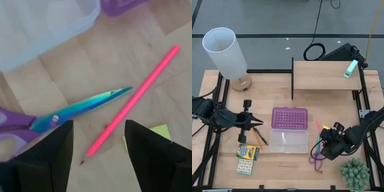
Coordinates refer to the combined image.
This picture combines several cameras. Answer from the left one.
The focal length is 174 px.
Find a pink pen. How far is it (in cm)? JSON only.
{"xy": [132, 101], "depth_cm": 19.7}
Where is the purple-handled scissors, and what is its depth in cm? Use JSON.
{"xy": [31, 125], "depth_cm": 19.3}
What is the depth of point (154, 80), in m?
0.201
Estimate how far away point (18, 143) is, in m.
0.191
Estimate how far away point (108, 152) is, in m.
0.194
